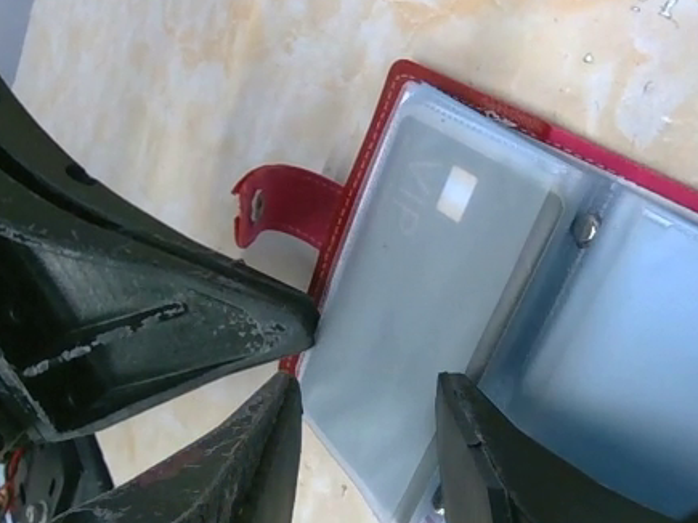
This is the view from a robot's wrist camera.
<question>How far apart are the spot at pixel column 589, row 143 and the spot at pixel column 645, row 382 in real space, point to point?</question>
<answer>Around 54 millimetres.</answer>
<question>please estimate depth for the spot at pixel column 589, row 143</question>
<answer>Around 146 millimetres.</answer>
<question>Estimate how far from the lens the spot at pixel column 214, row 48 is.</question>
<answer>Around 297 millimetres.</answer>
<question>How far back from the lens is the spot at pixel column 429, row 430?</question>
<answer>Around 156 millimetres.</answer>
